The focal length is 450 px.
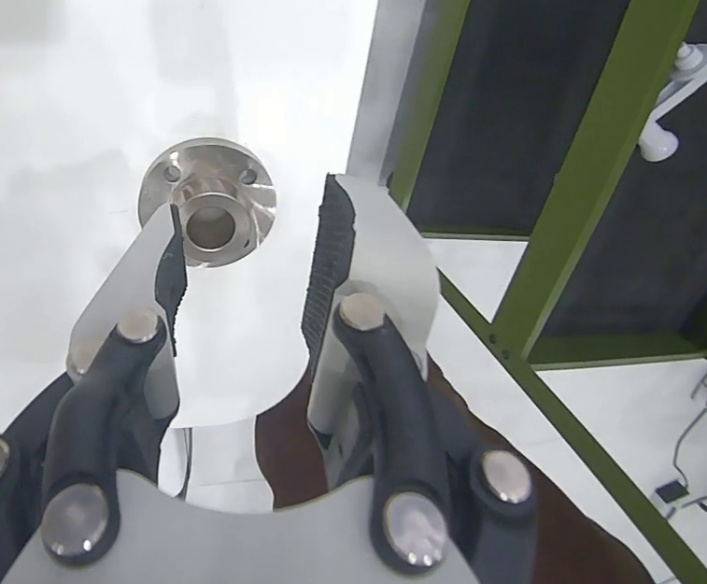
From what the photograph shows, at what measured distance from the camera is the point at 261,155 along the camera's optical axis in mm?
171

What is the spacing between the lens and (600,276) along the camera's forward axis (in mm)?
612

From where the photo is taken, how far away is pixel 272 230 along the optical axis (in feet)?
0.63

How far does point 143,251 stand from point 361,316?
0.06 metres

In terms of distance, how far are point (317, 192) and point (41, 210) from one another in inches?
4.43

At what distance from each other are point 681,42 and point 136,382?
493 millimetres

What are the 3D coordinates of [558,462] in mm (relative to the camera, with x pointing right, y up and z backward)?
(721, -607, -1861)

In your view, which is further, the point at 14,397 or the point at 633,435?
the point at 633,435

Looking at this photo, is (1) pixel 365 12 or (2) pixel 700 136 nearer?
(1) pixel 365 12

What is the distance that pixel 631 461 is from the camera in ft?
7.11

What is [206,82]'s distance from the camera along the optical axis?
0.483 ft

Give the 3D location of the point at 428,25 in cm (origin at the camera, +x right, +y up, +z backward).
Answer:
(13.2, 45.6, -75.1)

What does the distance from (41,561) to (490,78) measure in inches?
31.41

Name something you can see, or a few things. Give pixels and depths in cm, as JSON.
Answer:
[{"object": "metal flange", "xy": [209, 204], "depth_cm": 16.2}]

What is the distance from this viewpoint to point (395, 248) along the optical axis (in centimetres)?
11.2

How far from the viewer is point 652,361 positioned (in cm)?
69.4

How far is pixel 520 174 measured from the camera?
854 millimetres

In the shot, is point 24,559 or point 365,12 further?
point 365,12
